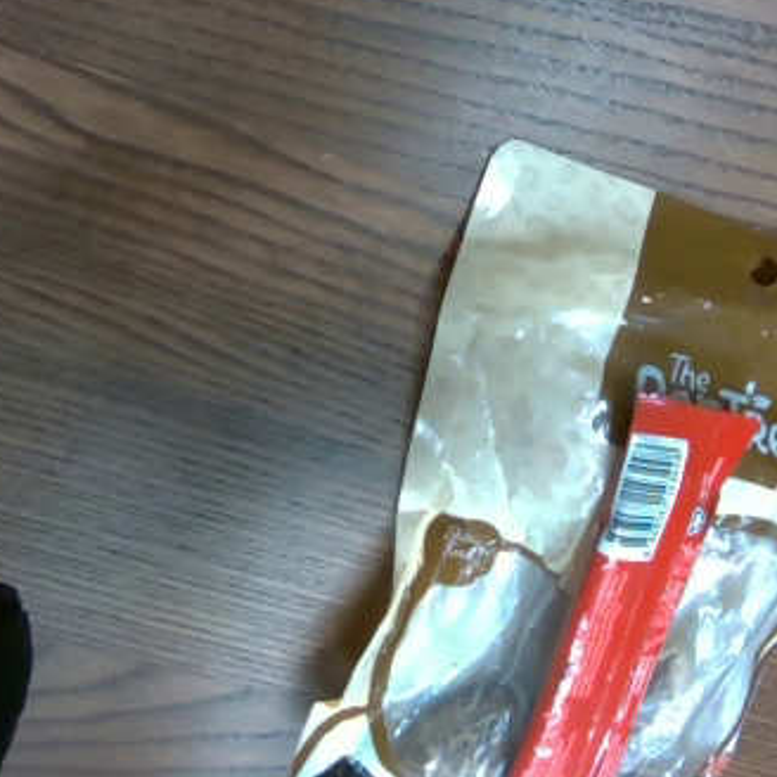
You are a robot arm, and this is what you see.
Should the end effector go left or right so it's aligned with the red pack at (685,448)?
Right
What is the remaining forward travel for the fingers to reach the red pack at (685,448)?
About 8.6 cm
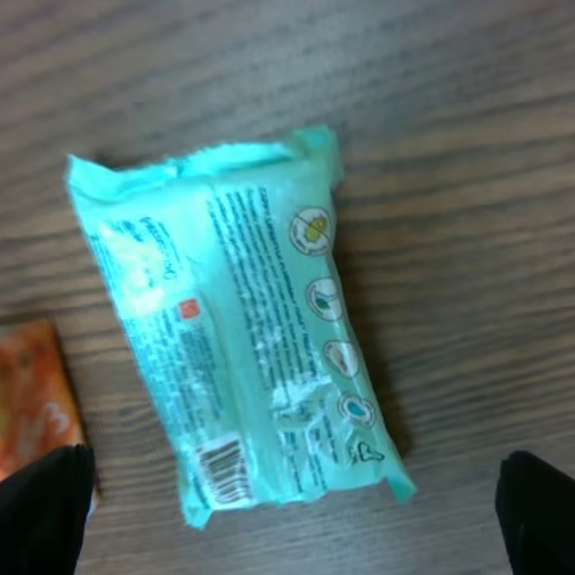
Should the end effector go left or right so it's aligned with the pale green packet at (208,224)?
Left
What is the remaining forward travel for the fingers to reach the pale green packet at (208,224)?
About 6.2 cm
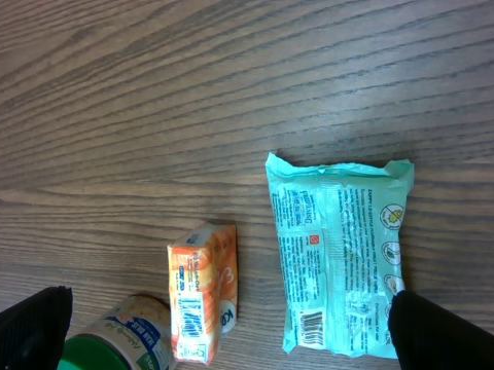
Should the end effector go left or right so it's aligned with the barcode at (311,320)?
Right
What is the remaining forward travel for the fingers to reach the orange packet at (204,251)?
About 8.2 cm
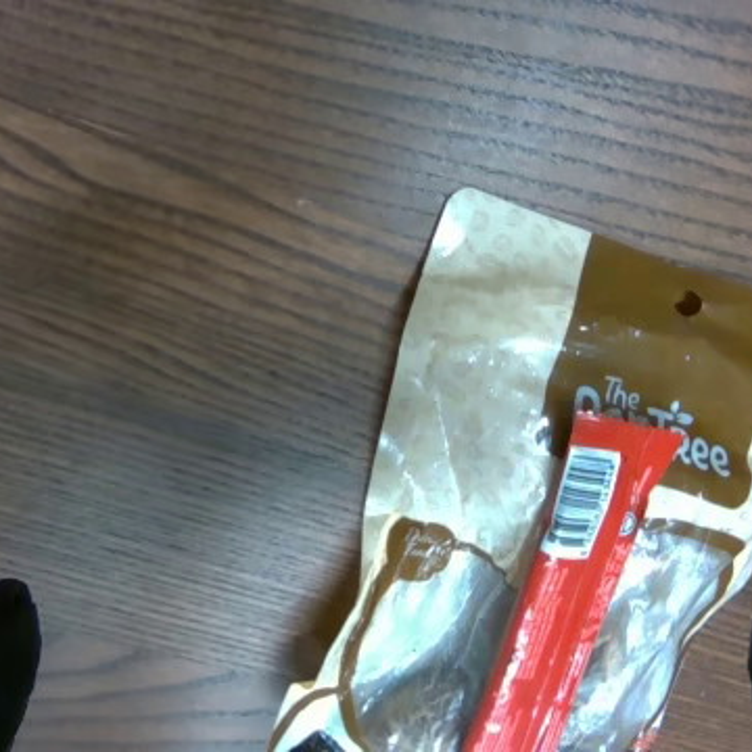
Should the end effector go left or right so it's aligned with the barcode at (594,462)?
Right
What is the remaining forward travel for the fingers to reach the tan plastic snack pouch at (560,324)?
About 11.5 cm
